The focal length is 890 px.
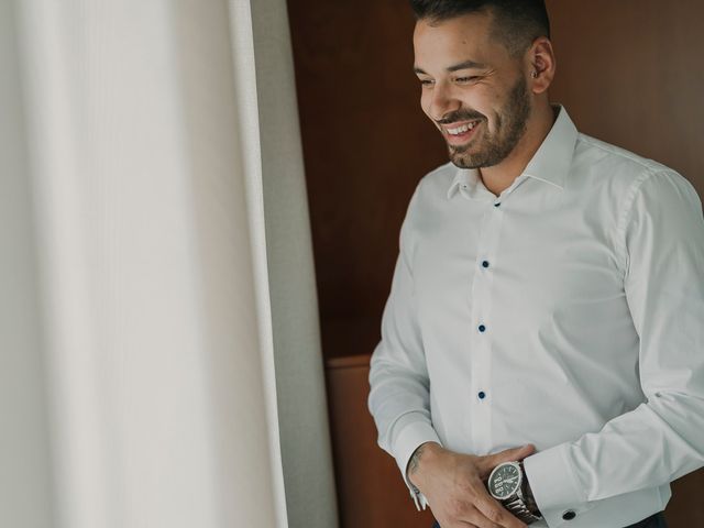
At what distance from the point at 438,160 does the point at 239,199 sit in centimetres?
104

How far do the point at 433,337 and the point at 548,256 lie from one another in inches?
10.4

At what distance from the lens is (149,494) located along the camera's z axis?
1.42 metres

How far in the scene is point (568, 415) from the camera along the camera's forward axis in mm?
1483

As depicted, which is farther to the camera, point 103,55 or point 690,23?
point 690,23

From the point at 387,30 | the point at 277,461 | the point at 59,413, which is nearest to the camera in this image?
the point at 59,413

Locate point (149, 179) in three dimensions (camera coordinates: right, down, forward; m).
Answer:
(-0.33, -0.13, 1.43)

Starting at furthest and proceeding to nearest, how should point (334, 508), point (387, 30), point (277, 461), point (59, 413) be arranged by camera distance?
point (387, 30), point (334, 508), point (277, 461), point (59, 413)

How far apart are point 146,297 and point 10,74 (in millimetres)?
392

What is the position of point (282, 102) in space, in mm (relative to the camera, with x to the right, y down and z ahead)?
(-146, -337, 1870)

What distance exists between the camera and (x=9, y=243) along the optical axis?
1.31m

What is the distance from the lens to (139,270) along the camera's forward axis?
55.7 inches

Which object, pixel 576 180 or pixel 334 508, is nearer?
pixel 576 180

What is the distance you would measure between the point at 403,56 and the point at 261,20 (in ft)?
2.33

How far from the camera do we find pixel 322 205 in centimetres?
247

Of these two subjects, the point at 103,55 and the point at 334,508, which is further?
the point at 334,508

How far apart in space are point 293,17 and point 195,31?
3.18ft

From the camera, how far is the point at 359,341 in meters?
2.16

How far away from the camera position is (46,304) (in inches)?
53.1

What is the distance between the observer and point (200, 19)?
153 centimetres

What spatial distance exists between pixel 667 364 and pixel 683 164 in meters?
0.92

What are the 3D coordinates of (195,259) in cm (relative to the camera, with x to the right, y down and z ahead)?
(-26, -1, 149)

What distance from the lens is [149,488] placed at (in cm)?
142
